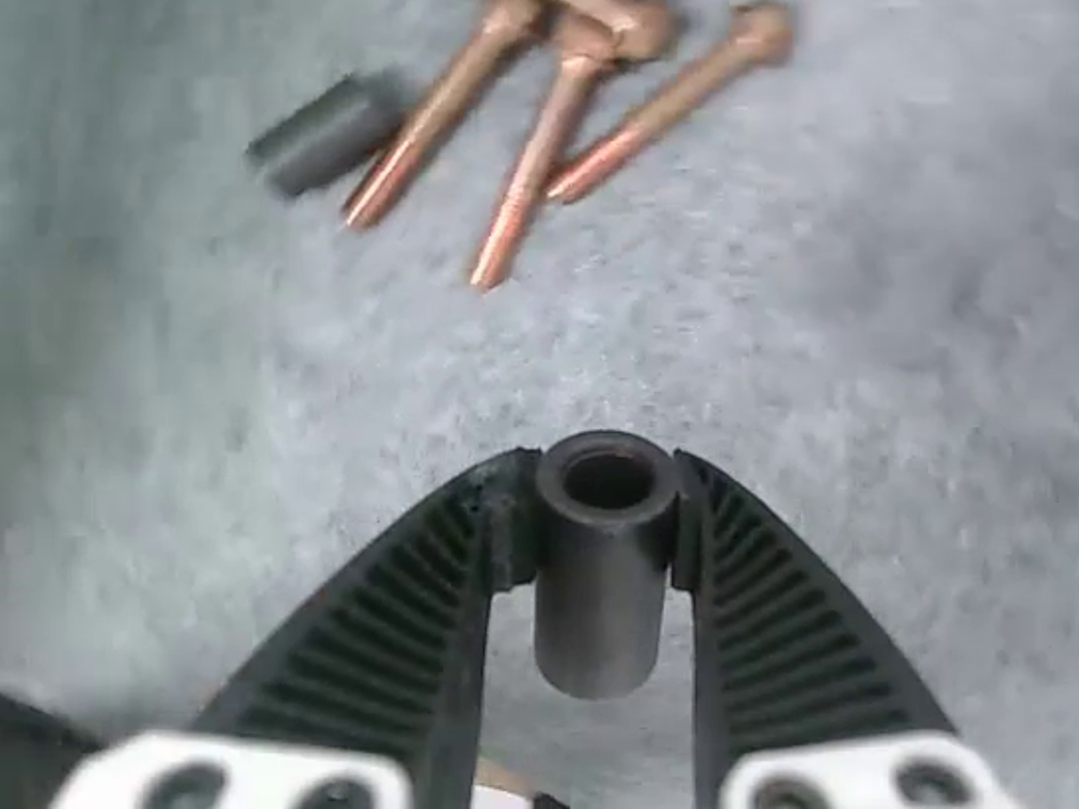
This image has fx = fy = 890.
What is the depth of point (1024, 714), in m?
0.291
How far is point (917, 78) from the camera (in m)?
0.251
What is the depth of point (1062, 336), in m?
0.269
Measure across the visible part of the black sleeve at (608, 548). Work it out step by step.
Real size ≈ 4.2 cm
Edges: (607, 697), (610, 432)
Size in pixels = sqrt((610 - 607)^2 + (697 - 432)^2) = 265 px
